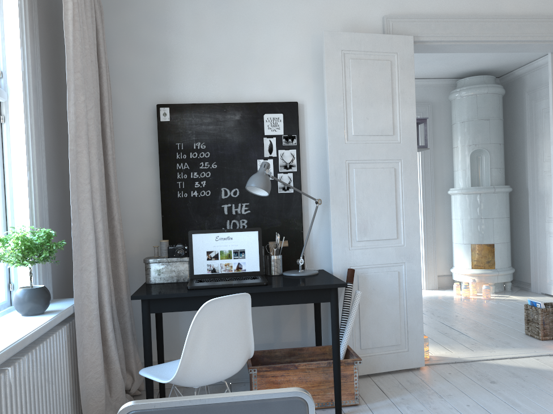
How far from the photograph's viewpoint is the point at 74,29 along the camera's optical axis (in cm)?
256

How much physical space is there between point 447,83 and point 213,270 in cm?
498

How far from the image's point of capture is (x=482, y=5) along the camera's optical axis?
3664 mm

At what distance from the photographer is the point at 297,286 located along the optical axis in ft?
8.91

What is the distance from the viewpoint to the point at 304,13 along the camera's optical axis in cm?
352

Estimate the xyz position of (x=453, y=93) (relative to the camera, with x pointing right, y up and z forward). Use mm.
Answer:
(2269, 1454, 6473)

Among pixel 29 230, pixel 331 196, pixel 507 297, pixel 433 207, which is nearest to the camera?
pixel 29 230

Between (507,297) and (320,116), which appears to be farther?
(507,297)

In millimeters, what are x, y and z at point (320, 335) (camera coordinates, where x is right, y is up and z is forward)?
(290, -848, 3298)

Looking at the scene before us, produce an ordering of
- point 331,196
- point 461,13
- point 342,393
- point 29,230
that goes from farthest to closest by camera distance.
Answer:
point 461,13
point 331,196
point 342,393
point 29,230

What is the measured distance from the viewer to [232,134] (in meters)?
3.40

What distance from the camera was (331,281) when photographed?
2.82 meters

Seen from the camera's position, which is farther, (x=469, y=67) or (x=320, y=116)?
(x=469, y=67)

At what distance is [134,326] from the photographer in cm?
323

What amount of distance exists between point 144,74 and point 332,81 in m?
1.26

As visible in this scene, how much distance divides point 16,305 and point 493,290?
5.58 metres

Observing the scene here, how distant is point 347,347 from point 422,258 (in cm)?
389

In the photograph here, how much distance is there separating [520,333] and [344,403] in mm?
2246

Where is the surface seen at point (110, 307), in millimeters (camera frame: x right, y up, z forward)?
(-937, -572, 2829)

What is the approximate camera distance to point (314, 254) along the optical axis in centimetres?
352

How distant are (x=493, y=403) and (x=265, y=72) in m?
2.54

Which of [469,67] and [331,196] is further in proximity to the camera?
[469,67]

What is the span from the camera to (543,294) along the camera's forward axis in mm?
6071
